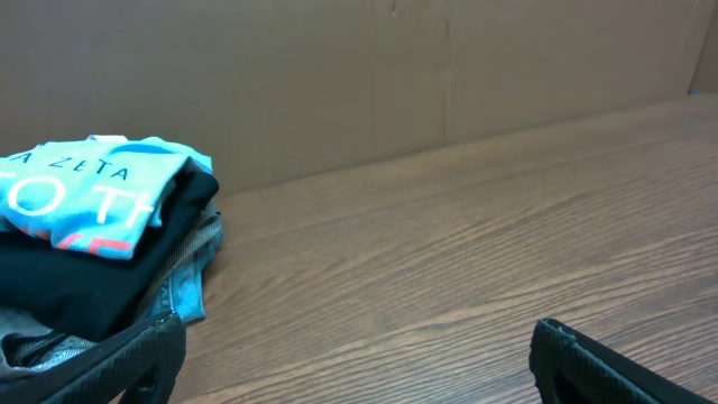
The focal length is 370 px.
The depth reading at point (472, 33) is sixty-two centimetres.
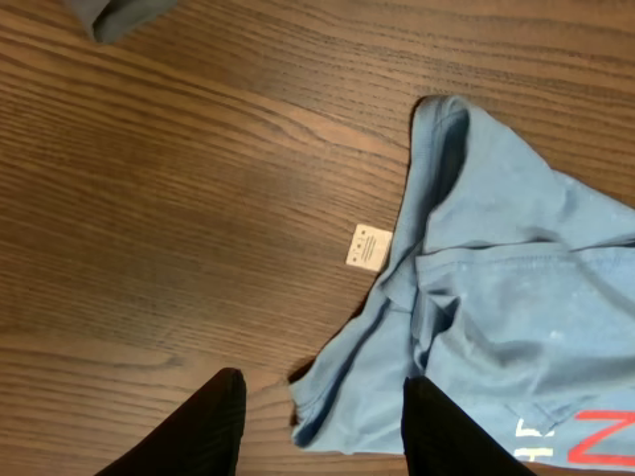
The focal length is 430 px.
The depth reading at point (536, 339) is thirty centimetres.
